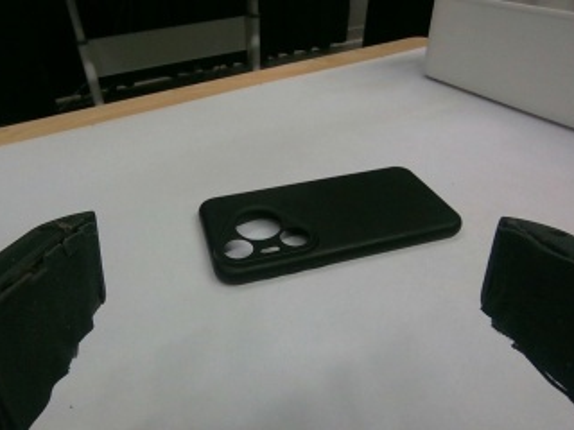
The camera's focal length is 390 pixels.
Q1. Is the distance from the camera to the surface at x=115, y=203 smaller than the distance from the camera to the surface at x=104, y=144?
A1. yes

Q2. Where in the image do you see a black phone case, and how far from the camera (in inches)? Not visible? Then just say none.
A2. x=329, y=221, 10.0 in

